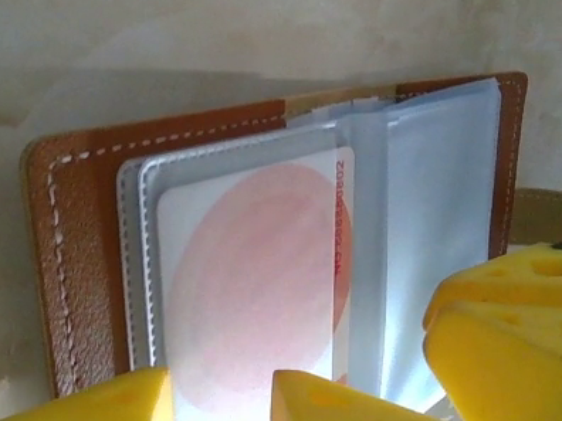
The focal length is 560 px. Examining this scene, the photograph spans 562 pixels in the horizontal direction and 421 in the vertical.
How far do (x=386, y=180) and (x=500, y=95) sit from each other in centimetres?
5.8

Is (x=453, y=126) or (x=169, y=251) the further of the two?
(x=453, y=126)

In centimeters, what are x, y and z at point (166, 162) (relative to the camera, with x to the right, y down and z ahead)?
(-2.0, -0.8, 9.5)

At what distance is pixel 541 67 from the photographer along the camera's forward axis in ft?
0.675

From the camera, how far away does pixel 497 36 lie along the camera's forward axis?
0.597 ft

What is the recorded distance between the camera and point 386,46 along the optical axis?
14.7 cm

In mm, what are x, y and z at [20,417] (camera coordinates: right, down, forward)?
(-34, 27, 69)

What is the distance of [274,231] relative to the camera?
0.116 m

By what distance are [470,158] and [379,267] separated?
0.046 m

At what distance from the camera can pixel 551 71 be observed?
0.212m

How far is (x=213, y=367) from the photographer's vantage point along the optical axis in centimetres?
11.2

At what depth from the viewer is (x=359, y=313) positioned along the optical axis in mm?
142

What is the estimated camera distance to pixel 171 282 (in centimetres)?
10.0

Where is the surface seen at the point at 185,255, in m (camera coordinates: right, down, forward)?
(-0.018, 0.008, 0.101)

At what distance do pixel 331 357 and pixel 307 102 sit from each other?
6.1cm

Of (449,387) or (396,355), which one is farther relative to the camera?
(396,355)

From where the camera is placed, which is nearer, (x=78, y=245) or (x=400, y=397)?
(x=78, y=245)

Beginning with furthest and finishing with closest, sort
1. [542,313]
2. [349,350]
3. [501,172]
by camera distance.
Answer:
[501,172], [349,350], [542,313]

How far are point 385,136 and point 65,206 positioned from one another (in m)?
0.078

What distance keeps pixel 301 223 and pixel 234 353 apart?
0.100 feet

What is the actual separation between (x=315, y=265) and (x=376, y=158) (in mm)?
30

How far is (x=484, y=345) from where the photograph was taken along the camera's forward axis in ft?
0.392

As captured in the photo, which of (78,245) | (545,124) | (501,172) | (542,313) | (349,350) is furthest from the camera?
(545,124)
